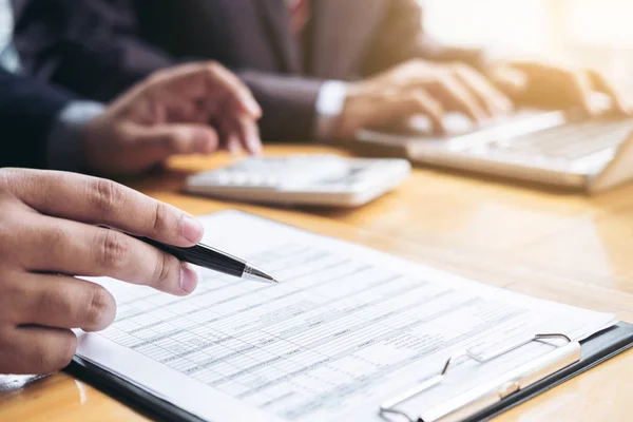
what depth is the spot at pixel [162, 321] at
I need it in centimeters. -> 66.0 cm.
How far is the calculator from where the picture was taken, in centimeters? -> 87.2 cm.
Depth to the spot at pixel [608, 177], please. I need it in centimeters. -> 87.4 cm.
